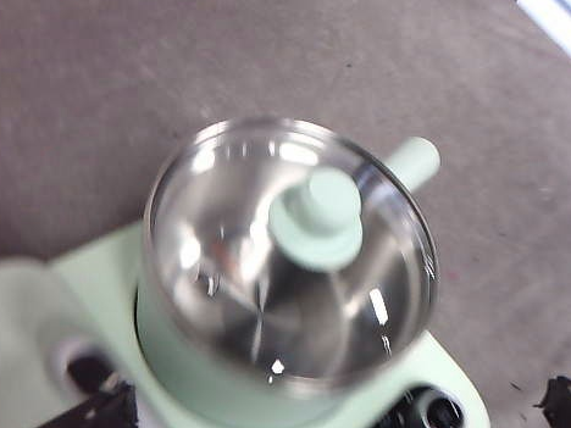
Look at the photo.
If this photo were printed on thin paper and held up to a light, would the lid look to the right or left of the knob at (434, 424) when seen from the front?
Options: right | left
left
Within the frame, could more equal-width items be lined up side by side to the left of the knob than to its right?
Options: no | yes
yes
